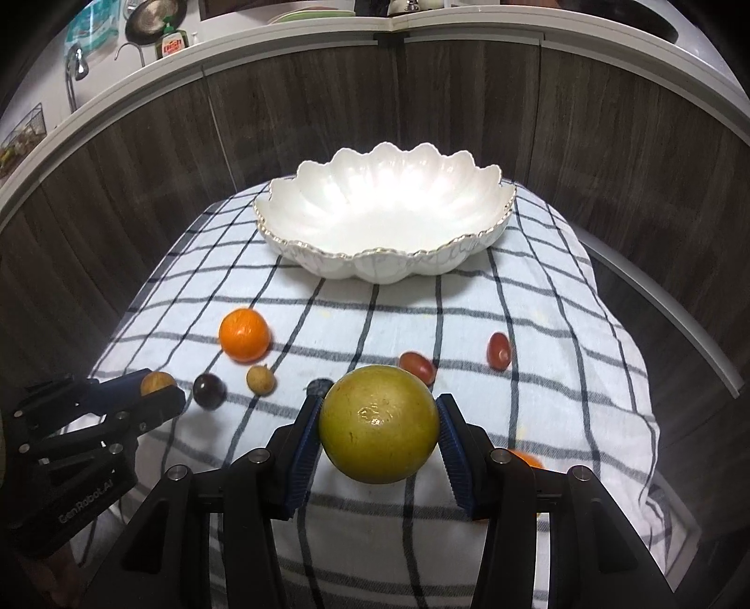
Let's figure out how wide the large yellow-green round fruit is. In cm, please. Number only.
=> 4.2
